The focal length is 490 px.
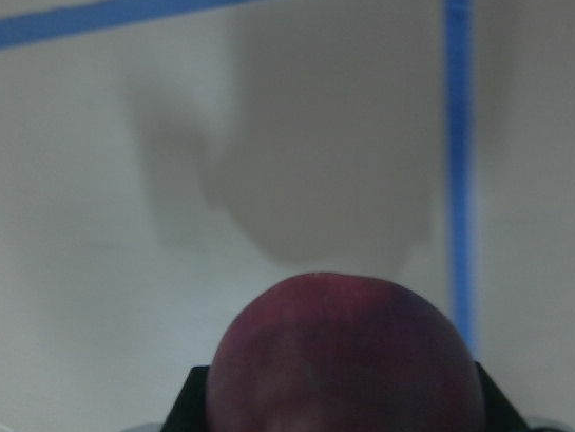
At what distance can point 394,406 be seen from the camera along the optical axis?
0.344ft

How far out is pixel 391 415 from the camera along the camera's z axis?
4.10 inches

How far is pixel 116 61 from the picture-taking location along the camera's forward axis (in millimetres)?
176

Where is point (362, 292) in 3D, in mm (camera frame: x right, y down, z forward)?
(20, 20, 131)

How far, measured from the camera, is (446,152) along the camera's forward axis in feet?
0.657

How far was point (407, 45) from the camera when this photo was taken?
0.599 feet

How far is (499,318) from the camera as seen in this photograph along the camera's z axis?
23.4 centimetres

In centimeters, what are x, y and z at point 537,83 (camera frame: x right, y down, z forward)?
(9.9, -5.2, 19.2)

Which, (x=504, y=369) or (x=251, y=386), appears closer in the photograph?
(x=251, y=386)

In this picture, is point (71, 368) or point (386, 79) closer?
point (386, 79)

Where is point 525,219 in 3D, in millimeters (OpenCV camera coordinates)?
(105, 1, 215)

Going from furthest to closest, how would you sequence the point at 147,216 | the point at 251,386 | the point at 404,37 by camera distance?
the point at 147,216 > the point at 404,37 > the point at 251,386

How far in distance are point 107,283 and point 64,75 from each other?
0.087 meters

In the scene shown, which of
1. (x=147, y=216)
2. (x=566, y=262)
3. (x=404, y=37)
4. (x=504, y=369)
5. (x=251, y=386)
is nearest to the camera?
(x=251, y=386)

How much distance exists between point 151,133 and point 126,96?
0.63 inches

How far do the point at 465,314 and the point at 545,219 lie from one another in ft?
0.186

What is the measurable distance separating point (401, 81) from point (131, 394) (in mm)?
186

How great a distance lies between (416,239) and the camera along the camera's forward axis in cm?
21.5

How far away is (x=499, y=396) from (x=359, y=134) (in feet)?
0.353

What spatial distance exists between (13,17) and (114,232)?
8.6cm

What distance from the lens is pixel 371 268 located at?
21.9 centimetres

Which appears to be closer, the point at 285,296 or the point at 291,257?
the point at 285,296

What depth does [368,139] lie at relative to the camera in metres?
0.196
